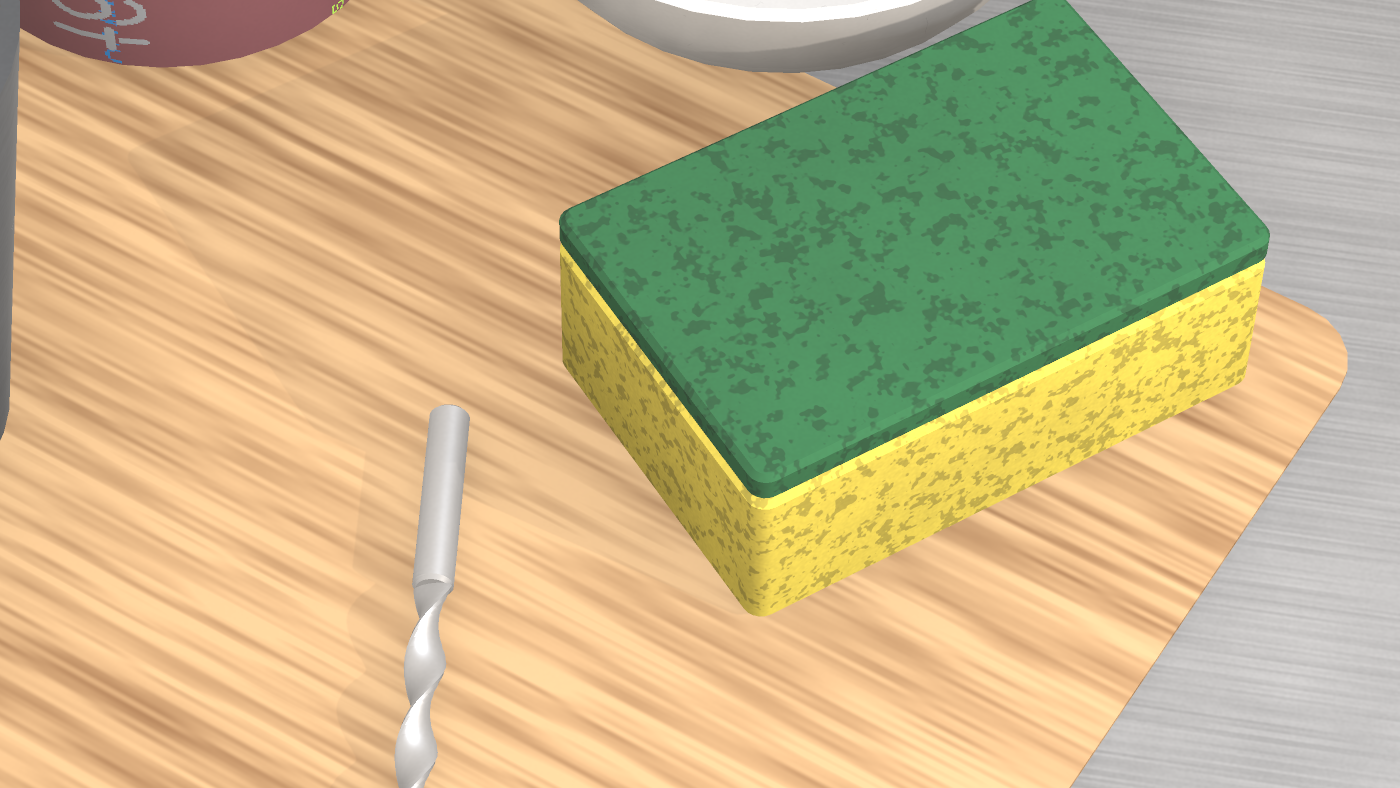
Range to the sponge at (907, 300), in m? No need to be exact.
0.69 m

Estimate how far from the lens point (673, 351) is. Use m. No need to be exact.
0.69 m

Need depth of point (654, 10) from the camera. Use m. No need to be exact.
0.74 m

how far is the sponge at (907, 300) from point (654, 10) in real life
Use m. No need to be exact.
0.08 m

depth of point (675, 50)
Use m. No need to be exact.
0.75 m

